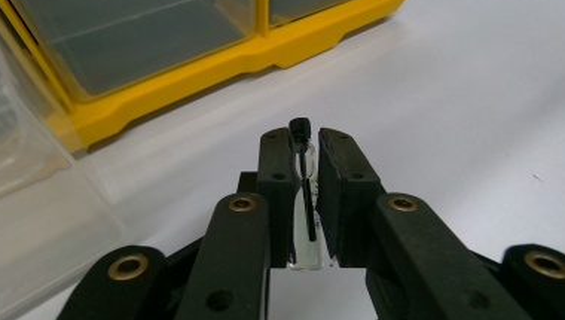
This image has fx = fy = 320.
Operator: am i right that the black cap is further from camera than point [207, 222]
Answer "missing" if you can't see it.
Robot: no
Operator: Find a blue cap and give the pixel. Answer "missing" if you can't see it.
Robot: missing
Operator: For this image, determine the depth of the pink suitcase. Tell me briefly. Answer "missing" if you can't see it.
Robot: missing
Operator: Which is nearer to us in this shot, point [268, 173] or point [134, 258]? Tell me briefly.
Robot: I'd say point [134, 258].
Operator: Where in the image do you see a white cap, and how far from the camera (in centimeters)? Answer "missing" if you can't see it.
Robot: missing
